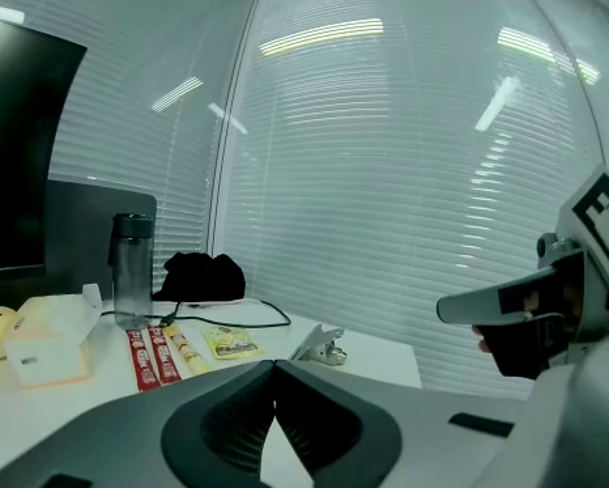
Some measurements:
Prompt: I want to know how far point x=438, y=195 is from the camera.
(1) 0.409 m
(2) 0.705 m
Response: (1) 0.409 m

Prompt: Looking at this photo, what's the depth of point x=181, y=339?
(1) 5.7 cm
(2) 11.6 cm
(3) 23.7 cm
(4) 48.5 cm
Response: (3) 23.7 cm

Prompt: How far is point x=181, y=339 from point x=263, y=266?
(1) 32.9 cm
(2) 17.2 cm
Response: (1) 32.9 cm

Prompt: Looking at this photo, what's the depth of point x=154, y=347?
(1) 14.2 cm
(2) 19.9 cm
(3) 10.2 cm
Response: (2) 19.9 cm

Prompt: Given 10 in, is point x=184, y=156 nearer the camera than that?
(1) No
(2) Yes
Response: (1) No

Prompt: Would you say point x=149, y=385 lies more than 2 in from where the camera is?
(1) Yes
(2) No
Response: (1) Yes

